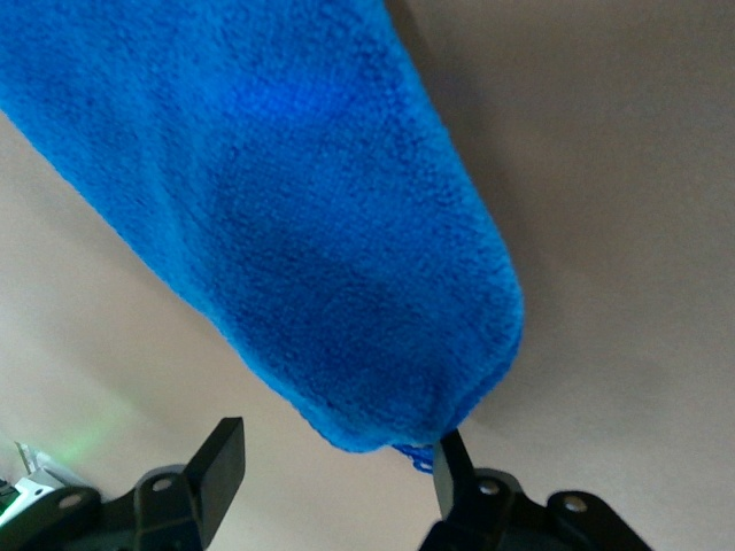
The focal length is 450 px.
tool-frame up/down offset to the towel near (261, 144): Up by 9.7 centimeters.
left/right shift for the towel: Left by 1.4 centimeters.
range to the towel: 10.1 centimeters.
